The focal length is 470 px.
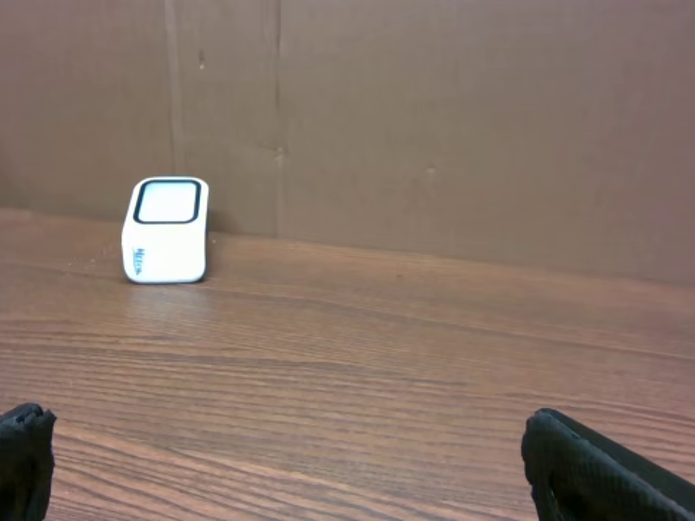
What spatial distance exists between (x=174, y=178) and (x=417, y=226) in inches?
12.31

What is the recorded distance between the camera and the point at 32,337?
0.399m

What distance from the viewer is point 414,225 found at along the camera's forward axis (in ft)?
2.031

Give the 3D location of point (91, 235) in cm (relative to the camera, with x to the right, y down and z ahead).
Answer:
(-35.3, -3.5, 61.4)

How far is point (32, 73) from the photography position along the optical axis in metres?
0.602

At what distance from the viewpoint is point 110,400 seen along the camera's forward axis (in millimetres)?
342

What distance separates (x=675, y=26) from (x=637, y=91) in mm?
64

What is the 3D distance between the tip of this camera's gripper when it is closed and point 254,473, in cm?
23.5

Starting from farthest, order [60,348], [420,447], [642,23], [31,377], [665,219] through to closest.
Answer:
[665,219] > [642,23] > [60,348] > [31,377] > [420,447]

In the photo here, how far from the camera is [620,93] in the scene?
53.1 centimetres

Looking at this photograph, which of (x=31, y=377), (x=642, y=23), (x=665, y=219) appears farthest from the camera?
(x=665, y=219)

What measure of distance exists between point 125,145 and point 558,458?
2.201 feet

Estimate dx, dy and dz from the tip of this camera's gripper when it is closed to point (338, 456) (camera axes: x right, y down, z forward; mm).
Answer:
(3, 98, 224)

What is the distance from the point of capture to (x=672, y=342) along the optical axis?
48.7cm

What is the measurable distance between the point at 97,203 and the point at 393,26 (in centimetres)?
48.0

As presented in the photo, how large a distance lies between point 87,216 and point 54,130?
0.426 ft

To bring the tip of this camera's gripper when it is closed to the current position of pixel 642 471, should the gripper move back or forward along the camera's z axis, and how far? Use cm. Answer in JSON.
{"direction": "back", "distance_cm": 2.2}

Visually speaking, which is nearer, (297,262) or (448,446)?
(448,446)

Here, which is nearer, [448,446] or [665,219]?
[448,446]

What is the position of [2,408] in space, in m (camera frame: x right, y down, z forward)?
(-0.256, 0.110, 0.322)

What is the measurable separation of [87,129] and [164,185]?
0.623 feet

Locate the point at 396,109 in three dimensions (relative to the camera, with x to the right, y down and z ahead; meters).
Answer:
(0.056, -0.179, 0.564)

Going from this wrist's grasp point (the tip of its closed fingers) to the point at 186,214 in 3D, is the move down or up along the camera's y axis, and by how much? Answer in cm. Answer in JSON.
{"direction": "up", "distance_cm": 8.6}

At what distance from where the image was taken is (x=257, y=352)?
0.414 meters

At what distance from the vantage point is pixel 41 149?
647 millimetres

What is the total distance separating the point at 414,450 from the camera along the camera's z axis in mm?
331
